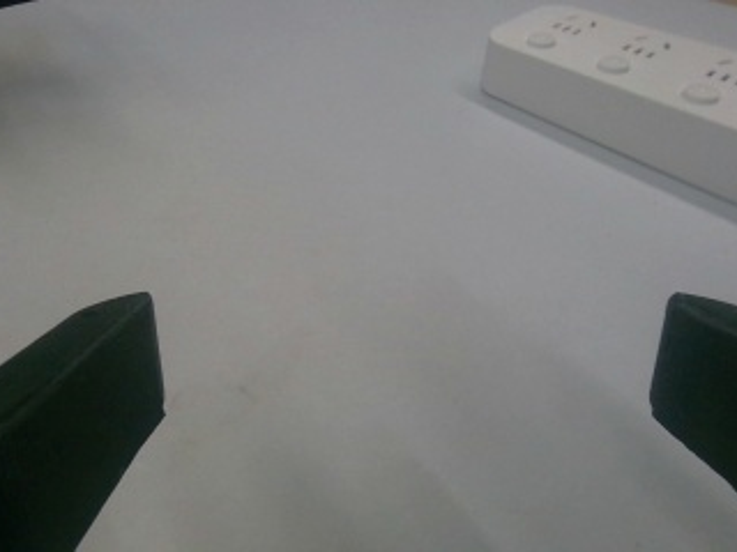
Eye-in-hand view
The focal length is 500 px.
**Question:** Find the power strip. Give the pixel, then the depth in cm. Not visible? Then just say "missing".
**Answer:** (692,104), 21.8 cm

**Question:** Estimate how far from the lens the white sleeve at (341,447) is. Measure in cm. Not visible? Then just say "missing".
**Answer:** missing

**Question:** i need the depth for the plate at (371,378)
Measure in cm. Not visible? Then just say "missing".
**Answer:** missing

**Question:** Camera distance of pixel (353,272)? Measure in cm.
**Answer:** approx. 20.2 cm

